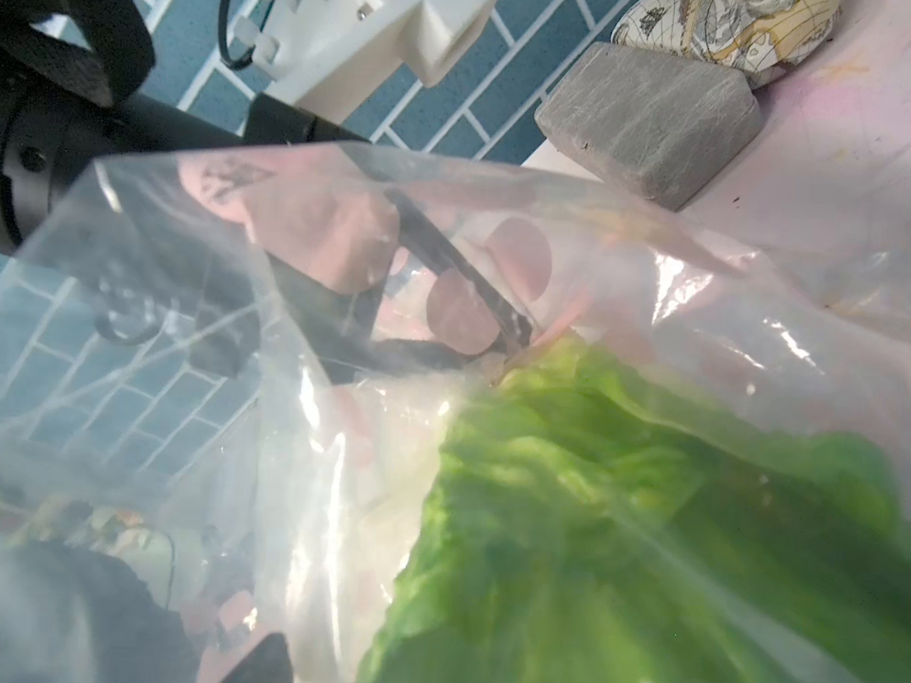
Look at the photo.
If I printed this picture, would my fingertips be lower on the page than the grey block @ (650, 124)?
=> Yes.
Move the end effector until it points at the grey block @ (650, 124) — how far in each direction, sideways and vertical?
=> Right by 9.8 cm, up by 9.4 cm.
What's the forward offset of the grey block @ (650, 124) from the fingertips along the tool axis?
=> About 22.8 cm.
